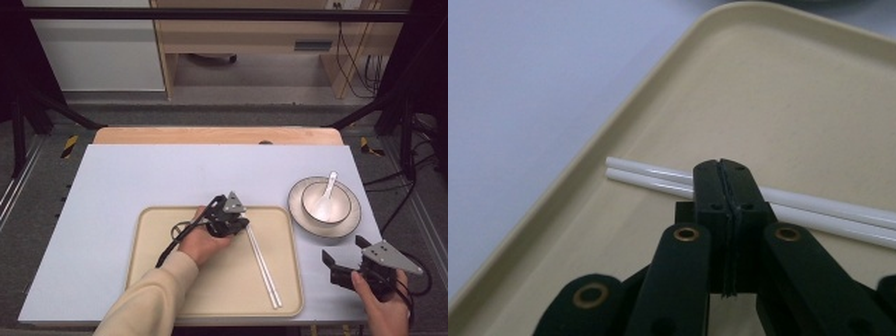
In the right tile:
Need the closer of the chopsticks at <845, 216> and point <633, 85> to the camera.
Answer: the chopsticks at <845, 216>
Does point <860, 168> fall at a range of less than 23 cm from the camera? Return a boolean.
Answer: True
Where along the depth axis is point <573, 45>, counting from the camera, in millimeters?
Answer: 164 mm from the camera.
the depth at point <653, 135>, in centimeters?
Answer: 12.9 cm, roughly.
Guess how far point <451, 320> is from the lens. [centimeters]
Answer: Roughly 9.3 cm from the viewpoint.
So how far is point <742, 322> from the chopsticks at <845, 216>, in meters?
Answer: approx 0.053 m
